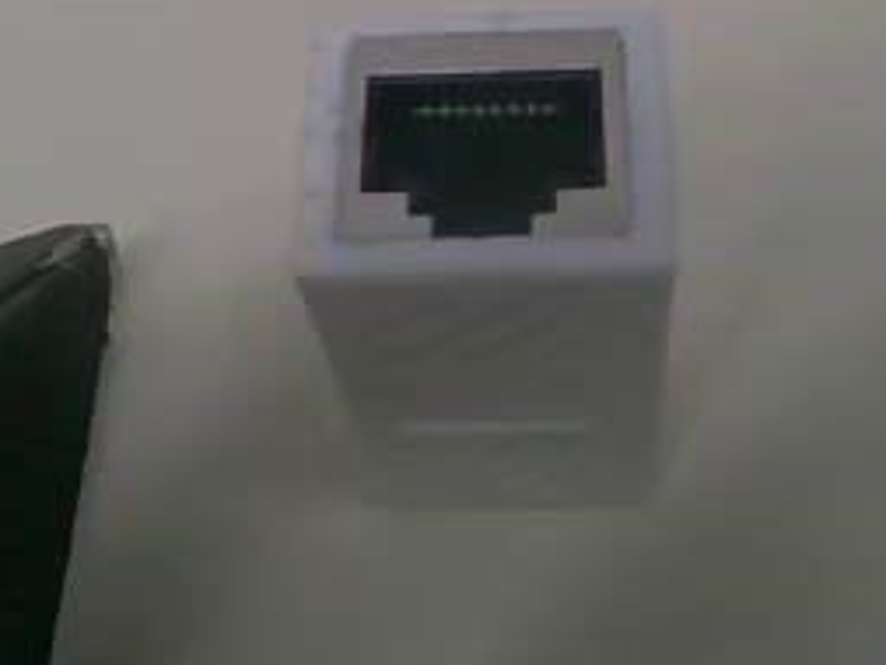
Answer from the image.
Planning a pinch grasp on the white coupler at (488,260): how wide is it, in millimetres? To grasp the white coupler at (488,260), the gripper must open about 20 mm.
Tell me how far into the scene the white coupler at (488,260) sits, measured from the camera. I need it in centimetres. From the viewpoint of this photo, the white coupler at (488,260) is 7.7 cm away.
